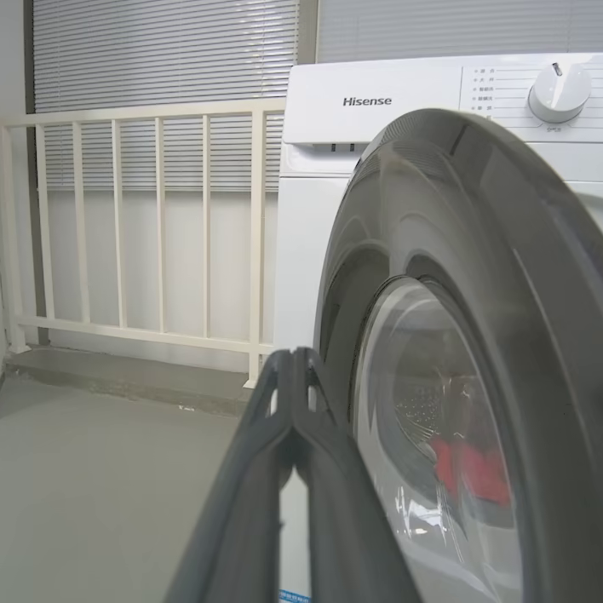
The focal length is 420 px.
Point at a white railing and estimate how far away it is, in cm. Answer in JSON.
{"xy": [255, 107], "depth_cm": 103.0}
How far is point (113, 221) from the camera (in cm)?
127.0
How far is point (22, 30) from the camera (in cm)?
123.7
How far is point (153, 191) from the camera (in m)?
1.221
